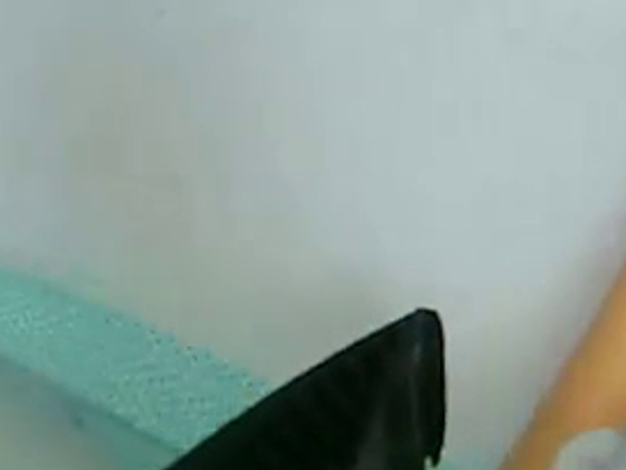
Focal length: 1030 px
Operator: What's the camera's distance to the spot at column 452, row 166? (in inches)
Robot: Roughly 7.3 inches from the viewpoint.
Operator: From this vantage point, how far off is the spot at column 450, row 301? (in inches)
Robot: Around 7.1 inches.
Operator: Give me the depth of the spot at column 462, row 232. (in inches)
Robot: Roughly 7.1 inches from the viewpoint.
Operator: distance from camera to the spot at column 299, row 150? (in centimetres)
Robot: I'd say 19.7 centimetres.
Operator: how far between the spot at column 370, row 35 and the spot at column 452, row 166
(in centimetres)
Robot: It's about 3.2 centimetres.
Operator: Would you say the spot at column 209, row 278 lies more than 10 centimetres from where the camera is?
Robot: yes
